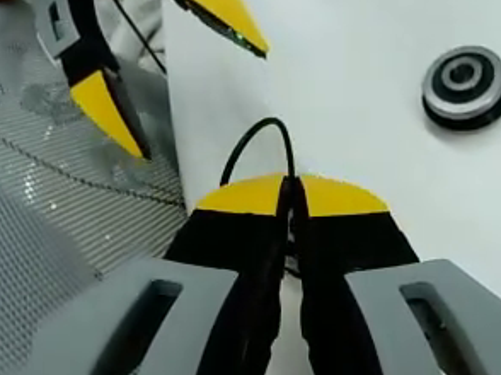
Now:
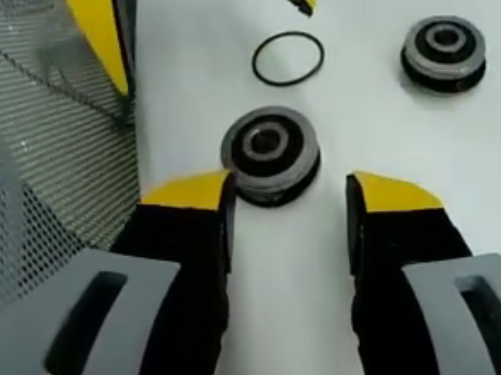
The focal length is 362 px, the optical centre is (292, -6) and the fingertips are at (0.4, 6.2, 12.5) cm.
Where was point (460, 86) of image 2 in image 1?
[488, 117]
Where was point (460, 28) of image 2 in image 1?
[475, 57]
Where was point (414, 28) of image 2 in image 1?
[430, 70]
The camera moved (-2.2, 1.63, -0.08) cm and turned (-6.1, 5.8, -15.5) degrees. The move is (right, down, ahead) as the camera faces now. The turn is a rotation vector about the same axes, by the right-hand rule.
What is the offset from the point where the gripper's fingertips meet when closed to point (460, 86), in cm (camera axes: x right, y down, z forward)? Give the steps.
Match in image 1: (488, 117)
Lens distortion: large, but it mostly cancels out here
With the camera's turn undone = (488, 117) rotated by (6.1, -5.8, 15.5) degrees = (406, 111)
Disparity in x = 406 − 460 = -54 px
Pixels from centre = 406 − 292 = 114 px
Depth = (focal length × move right − pixels from centre × move ahead) ÷ disparity = (362 × (-2.2) − 114 × (-0.08)) ÷ (-54) = (-796.4 − (-9.12)) ÷ (-54) = -787.28 ÷ (-54) = 14.6 cm
Right of the camera ≈ 7.5 cm
Down from the camera ≈ 4.1 cm
From the fingertips = (right, down, depth) − fingertips = (7.5, 4.1, 14.6) − (0.4, 6.2, 12.5) = (7.1, -2.1, 2.1) cm
Between the fingers? no
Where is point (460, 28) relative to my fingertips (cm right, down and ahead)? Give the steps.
Match in image 1: (475, 57)
Lens distortion: large, but it mostly cancels out here
With the camera's turn undone = (475, 57) rotated by (6.1, -5.8, 15.5) degrees = (412, 55)
Disparity in x = 412 − 460 = -48 px
Pixels from centre = 412 − 292 = 120 px
Depth = (focal length × move right − pixels from centre × move ahead) ÷ disparity = (362 × (-2.2) − 120 × (-0.08)) ÷ (-48) = (-796.4 − (-9.6)) ÷ (-48) = -786.8 ÷ (-48) = 16.4 cm
Right of the camera ≈ 8.3 cm
Down from the camera ≈ 1.6 cm
From the fingertips = (right, down, depth) − fingertips = (8.3, 1.6, 16.4) − (0.4, 6.2, 12.5) = (7.9, -4.6, 3.9) cm
Between the fingers? no
